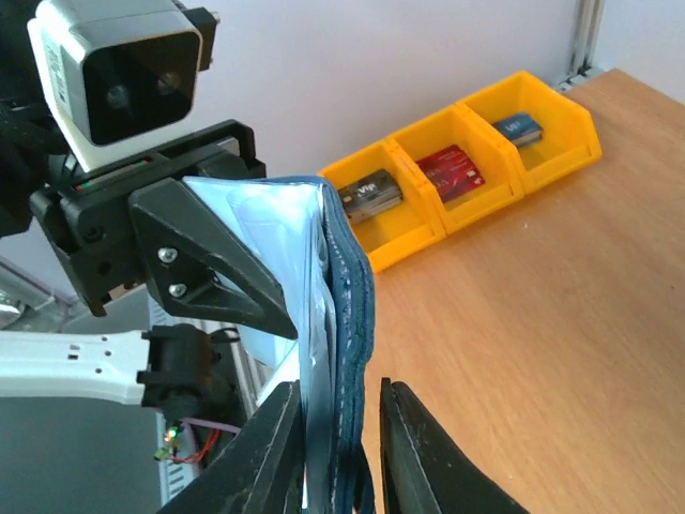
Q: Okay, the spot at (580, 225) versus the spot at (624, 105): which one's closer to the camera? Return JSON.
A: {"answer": "spot at (580, 225)"}
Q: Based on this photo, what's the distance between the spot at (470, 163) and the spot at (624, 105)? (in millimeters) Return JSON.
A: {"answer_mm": 256}
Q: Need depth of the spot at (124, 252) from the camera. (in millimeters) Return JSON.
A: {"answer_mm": 177}
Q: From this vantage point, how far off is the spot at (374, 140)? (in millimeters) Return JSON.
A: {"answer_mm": 729}
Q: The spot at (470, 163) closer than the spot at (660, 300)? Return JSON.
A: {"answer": false}
